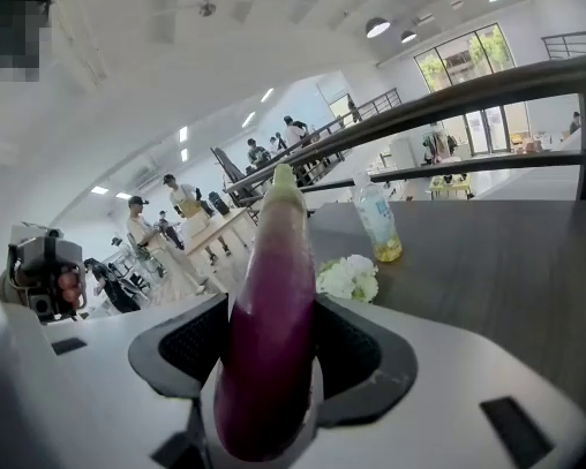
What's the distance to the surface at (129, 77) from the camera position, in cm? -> 119
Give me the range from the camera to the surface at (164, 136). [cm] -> 178
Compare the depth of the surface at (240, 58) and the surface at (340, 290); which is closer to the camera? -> surface at (340, 290)
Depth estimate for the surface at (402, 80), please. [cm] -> 448
